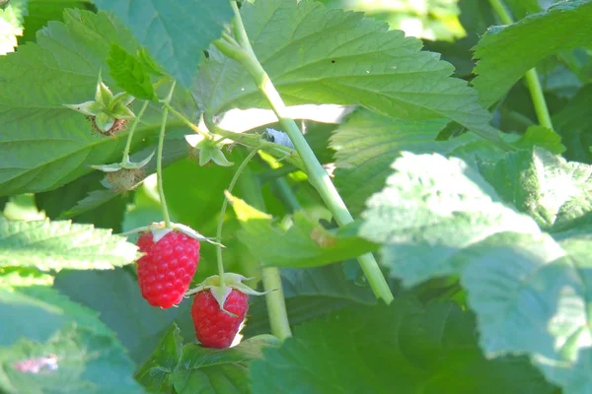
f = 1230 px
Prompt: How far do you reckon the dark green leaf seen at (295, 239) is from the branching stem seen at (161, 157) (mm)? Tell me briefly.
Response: I get 90 mm.

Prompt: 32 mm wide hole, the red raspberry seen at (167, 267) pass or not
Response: Yes

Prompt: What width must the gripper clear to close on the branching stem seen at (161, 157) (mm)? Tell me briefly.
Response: 2 mm wide.

